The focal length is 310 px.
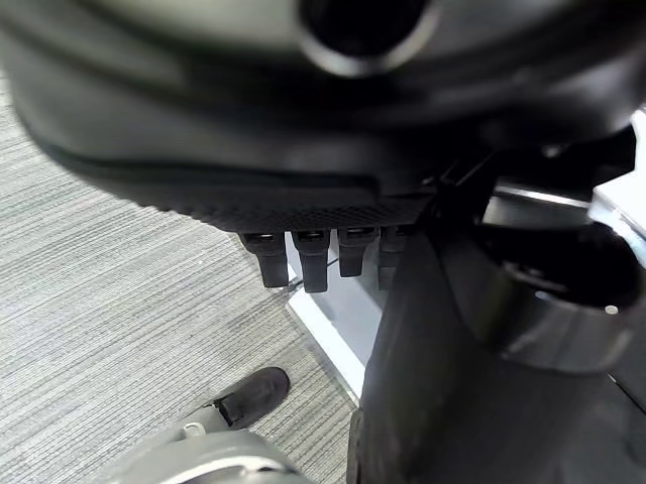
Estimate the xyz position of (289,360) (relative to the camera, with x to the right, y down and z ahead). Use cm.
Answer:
(-8.3, 18.0, 51.8)

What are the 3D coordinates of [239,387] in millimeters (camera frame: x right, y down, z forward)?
(-154, 209, 480)

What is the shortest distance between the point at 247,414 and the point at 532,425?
499 mm

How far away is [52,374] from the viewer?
437 mm

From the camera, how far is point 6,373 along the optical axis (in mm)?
423

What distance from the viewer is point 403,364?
0.229ft

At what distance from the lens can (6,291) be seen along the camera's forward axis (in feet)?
1.463

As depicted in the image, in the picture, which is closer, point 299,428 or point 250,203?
point 250,203

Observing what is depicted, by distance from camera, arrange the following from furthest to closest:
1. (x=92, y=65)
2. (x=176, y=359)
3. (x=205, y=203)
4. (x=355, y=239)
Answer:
(x=176, y=359)
(x=355, y=239)
(x=205, y=203)
(x=92, y=65)

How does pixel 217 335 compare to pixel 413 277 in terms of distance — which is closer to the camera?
pixel 413 277

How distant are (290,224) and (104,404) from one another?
0.533 m

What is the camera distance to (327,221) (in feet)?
0.269

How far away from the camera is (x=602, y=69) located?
0.147 ft

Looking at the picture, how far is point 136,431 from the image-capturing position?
1.450ft

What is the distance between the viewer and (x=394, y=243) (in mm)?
122

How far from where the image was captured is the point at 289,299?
54.4 cm

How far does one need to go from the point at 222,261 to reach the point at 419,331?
1.699ft

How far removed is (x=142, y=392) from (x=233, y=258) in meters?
0.240

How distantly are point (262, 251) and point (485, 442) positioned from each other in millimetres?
102

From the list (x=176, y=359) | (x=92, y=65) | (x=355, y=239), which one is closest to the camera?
(x=92, y=65)

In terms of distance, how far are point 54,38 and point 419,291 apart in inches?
2.87

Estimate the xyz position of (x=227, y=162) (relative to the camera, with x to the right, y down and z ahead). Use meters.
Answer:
(-0.021, -0.017, 0.057)
